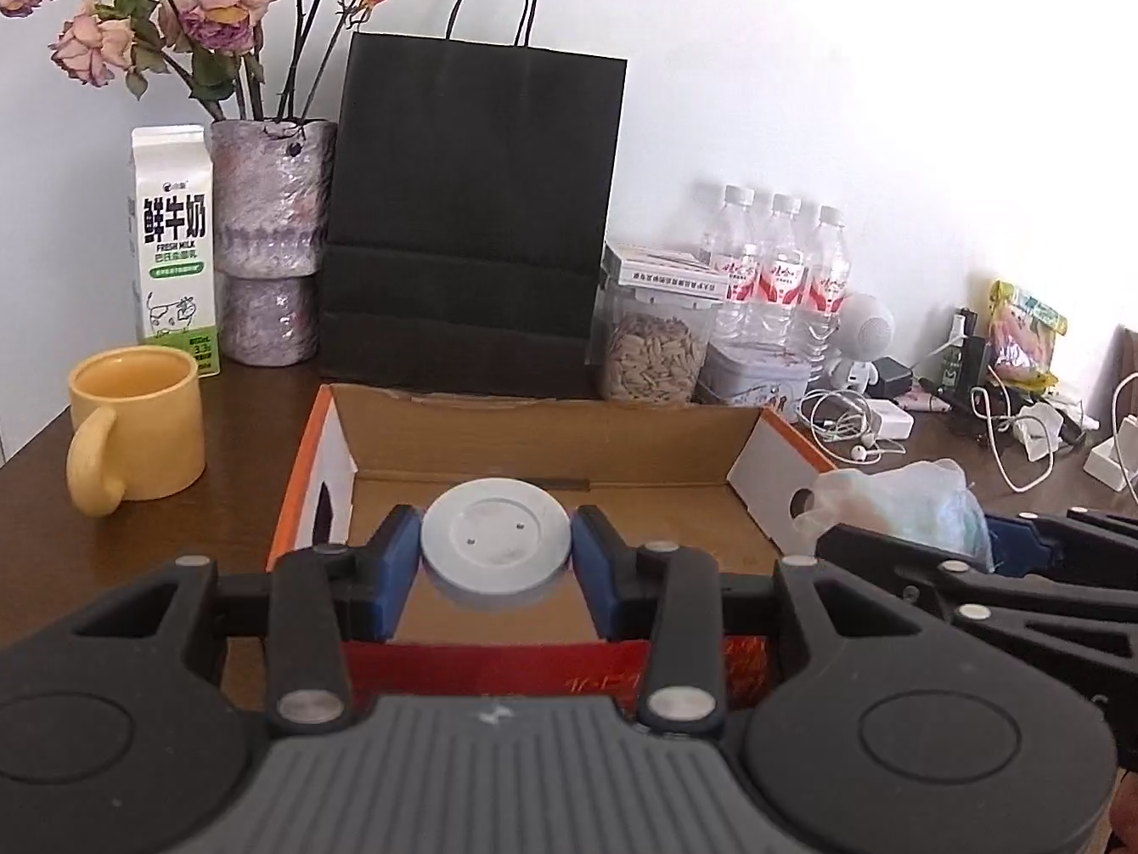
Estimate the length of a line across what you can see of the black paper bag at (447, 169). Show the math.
True span ≈ 24.8 cm
Edge pixels: (336, 156), (609, 188)
Span in the image = √((609 − 336)² + (188 − 156)²) = 275 px
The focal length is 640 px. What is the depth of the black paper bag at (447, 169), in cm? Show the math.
Depth = focal length × true span / span in the image = 640 × 24.8 / 275 = 57.7 cm
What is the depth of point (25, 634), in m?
0.241
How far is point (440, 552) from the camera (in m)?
0.128
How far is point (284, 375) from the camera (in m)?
0.592
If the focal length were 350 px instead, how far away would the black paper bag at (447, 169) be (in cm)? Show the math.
Depth = focal length × true span / span in the image = 350 × 24.8 / 275 = 31.6 cm
